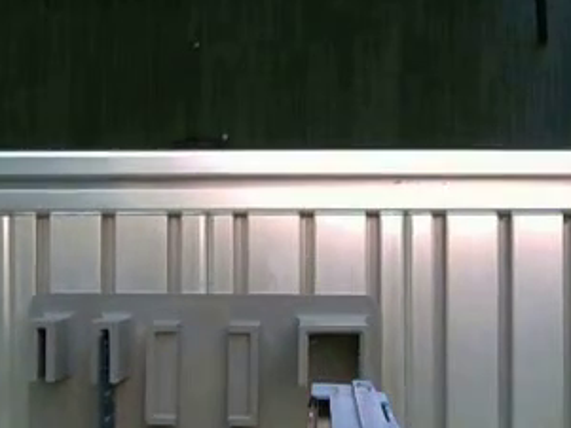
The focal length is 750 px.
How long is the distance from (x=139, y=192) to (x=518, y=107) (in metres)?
0.96

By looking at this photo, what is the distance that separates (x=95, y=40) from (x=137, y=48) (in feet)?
0.23

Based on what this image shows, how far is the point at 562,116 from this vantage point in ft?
4.14

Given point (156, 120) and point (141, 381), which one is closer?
point (141, 381)

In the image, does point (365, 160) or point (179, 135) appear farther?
point (179, 135)

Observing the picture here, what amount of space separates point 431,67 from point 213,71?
0.37m

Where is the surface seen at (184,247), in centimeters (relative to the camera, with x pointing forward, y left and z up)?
(45.3, 6.0, -2.0)

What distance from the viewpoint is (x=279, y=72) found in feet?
4.18

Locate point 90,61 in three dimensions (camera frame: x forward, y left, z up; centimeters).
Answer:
(128.6, 32.7, 25.6)

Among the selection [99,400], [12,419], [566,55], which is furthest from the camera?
[566,55]

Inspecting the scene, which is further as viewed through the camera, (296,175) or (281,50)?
(281,50)

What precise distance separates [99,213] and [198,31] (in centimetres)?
88.2

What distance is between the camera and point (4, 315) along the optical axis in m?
0.46

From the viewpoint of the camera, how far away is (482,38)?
127.0 centimetres

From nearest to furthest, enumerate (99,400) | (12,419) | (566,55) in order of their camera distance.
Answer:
(99,400)
(12,419)
(566,55)

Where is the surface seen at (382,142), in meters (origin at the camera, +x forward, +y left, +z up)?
(1.265, -0.164, 0.119)

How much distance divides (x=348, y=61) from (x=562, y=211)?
86.3cm

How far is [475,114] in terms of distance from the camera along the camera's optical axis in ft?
4.14

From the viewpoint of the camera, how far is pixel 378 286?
0.45m

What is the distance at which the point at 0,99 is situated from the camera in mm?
1290

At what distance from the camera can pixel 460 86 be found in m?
1.27

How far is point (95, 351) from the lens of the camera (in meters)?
0.42

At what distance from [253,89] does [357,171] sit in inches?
33.37
